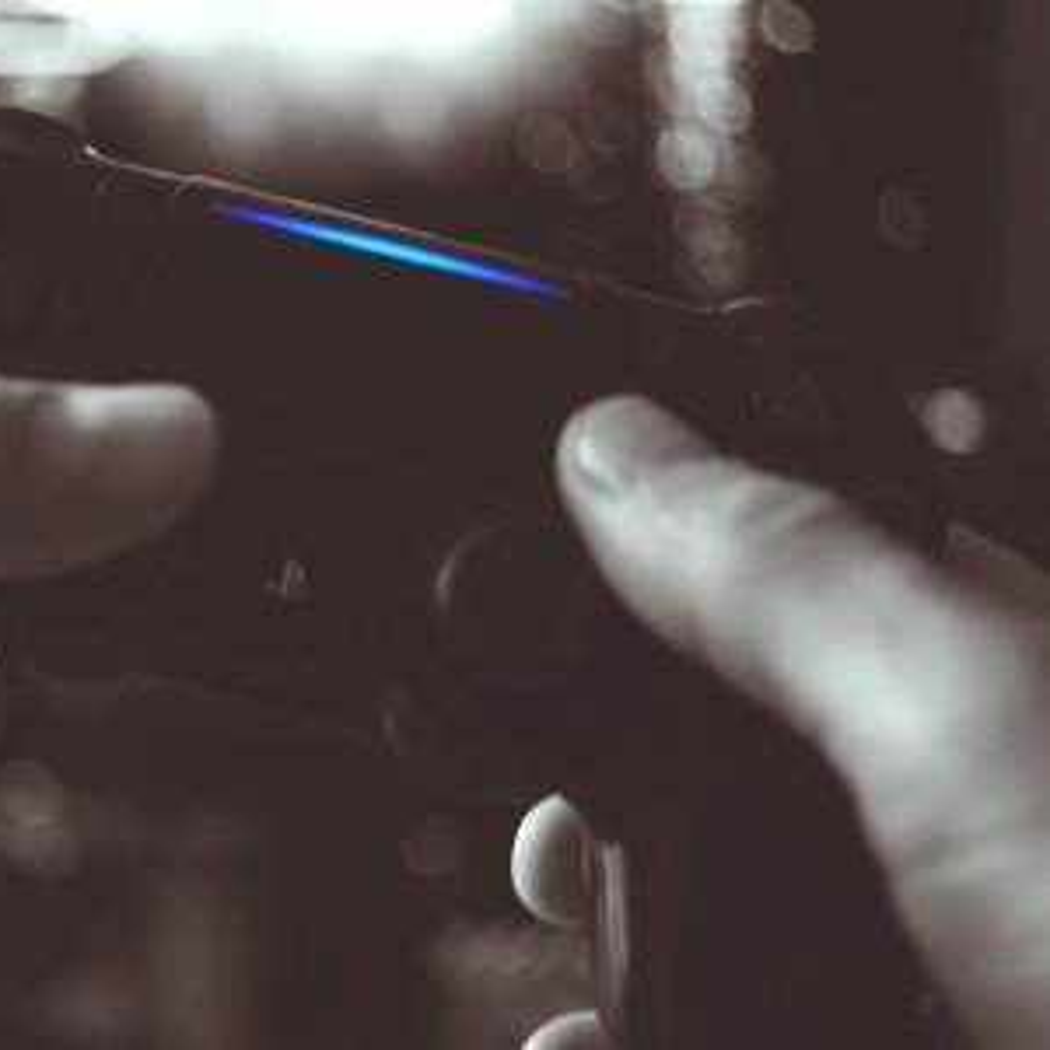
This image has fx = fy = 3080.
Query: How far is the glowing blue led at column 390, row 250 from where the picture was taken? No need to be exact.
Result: It's about 422 millimeters away.
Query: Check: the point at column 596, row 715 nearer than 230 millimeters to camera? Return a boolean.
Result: False
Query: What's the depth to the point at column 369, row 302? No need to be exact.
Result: The depth is 420 millimeters.
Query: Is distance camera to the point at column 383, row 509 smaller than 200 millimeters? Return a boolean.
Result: False
